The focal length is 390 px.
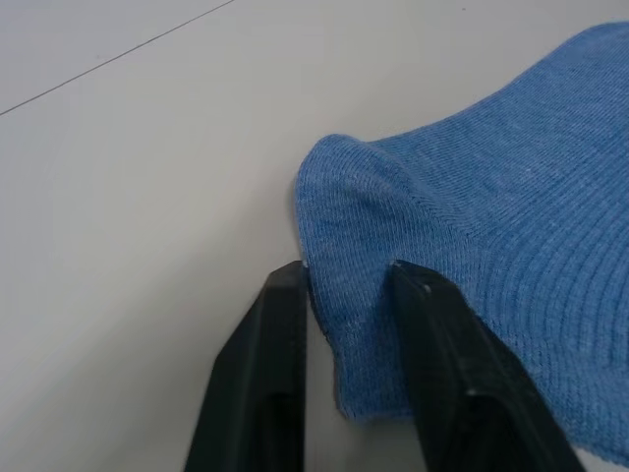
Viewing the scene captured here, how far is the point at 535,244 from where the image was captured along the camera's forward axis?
104 millimetres

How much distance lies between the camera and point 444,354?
0.063 metres

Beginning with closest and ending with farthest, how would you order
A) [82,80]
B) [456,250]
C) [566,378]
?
[566,378] < [456,250] < [82,80]

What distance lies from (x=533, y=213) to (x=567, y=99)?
0.186 ft

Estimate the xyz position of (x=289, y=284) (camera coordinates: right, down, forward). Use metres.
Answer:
(-0.005, 0.010, 0.079)

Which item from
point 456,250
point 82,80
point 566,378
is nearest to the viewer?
point 566,378

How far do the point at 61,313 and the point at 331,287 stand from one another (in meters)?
0.064

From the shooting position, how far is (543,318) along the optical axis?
0.305 feet

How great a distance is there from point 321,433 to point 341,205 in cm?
5.4

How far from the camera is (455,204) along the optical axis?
0.362 feet

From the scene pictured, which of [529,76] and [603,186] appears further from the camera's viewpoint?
[529,76]

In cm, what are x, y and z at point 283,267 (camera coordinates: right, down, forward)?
(-0.7, 0.8, 9.3)

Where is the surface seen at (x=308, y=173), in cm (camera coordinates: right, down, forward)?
(-0.1, -1.6, 10.6)

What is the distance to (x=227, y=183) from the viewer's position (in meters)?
0.111

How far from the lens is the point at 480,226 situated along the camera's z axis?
0.107 m

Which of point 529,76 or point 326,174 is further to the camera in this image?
point 529,76

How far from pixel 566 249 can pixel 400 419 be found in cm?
6.3

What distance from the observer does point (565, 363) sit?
85mm

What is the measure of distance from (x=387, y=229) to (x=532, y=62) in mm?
111

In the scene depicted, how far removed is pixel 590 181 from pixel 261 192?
0.320 ft

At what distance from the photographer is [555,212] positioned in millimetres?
110

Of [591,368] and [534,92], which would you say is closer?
[591,368]

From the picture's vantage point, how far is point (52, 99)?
128 mm
